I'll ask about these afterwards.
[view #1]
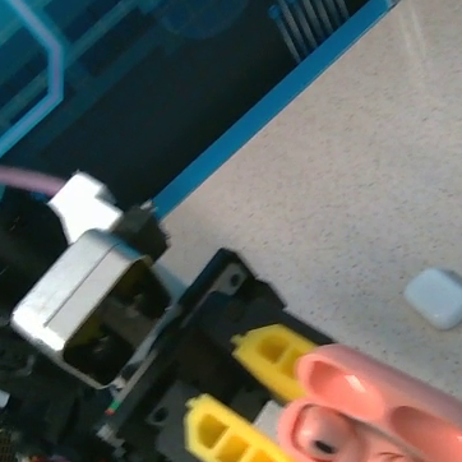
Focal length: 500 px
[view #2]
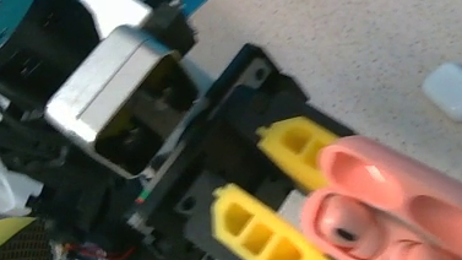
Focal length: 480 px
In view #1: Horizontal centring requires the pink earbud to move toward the left.
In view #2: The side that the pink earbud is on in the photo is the right.
